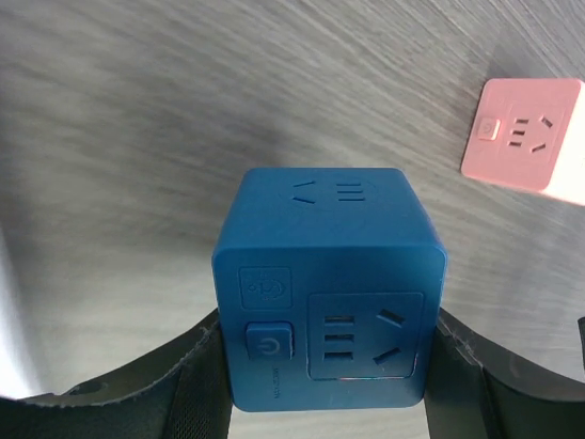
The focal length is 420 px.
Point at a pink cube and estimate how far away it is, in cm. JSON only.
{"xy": [544, 132], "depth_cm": 22.0}
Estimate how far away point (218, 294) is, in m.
0.103
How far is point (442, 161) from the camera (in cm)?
25.0
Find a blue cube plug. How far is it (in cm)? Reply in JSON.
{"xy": [331, 255], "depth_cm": 9.9}
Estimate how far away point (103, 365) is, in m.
0.166
